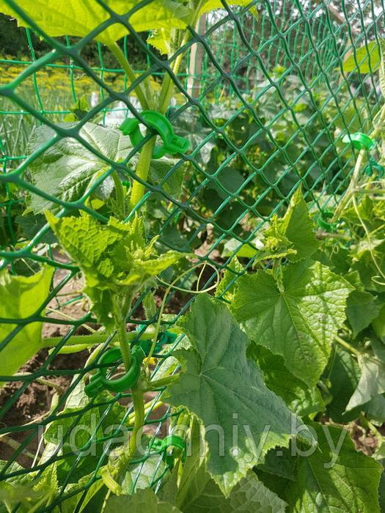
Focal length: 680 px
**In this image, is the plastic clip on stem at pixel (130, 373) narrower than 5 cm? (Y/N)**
Y

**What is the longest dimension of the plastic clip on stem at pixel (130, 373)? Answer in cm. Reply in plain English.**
Around 5.0 cm, longest side.

